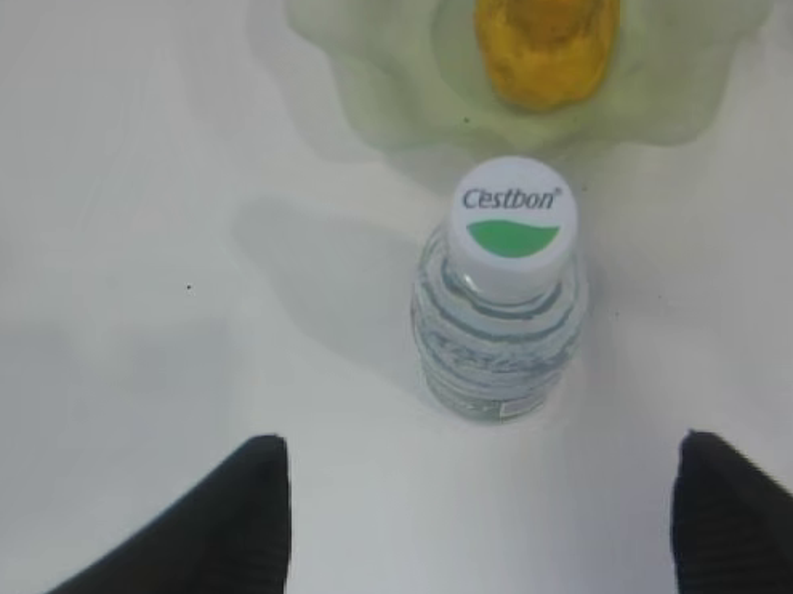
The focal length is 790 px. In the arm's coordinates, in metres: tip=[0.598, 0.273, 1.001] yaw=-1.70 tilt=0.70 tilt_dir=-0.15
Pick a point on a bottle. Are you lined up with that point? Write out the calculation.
Bottle: at (502, 306)
Where the gripper would land if it went straight down: (465, 531)
Offset right in the picture ≈ 0.007 m
Offset up in the picture ≈ 0.051 m
Picture right, in the arm's axes = (cos(yaw), sin(yaw)) = (cos(-1.70), sin(-1.70)) = (-0.129, -0.992)
Picture up, in the arm's axes = (-sin(yaw), cos(yaw)) = (0.992, -0.129)
Move = offset right × picture right + offset up × picture up = 0.007 × (-0.129, -0.992) + 0.051 × (0.992, -0.129) = (0.050, -0.014) m
Goal = tip + move = (0.598, 0.273) + (0.050, -0.014) = (0.648, 0.259) m
Length of the move = √(0.050² + (-0.014)²) = 0.052 m
Lined up (within 0.02 m)? 0.052 ≥ 0.02, so no
